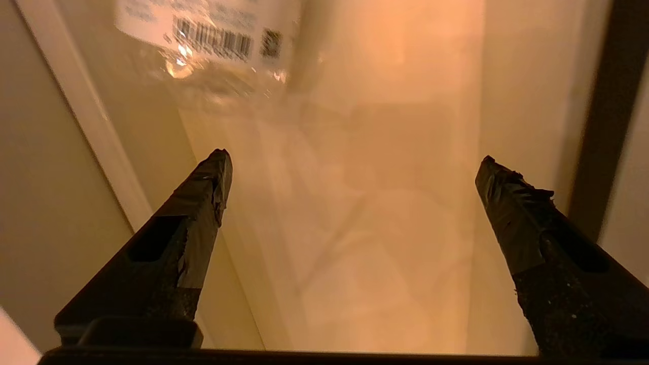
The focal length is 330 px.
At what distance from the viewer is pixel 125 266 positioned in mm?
70

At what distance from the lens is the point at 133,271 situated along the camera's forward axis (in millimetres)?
69

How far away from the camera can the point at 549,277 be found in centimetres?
8.1

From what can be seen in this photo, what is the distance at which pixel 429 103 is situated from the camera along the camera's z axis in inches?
7.11

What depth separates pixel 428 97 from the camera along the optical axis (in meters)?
0.180

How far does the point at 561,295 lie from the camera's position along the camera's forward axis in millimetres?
76
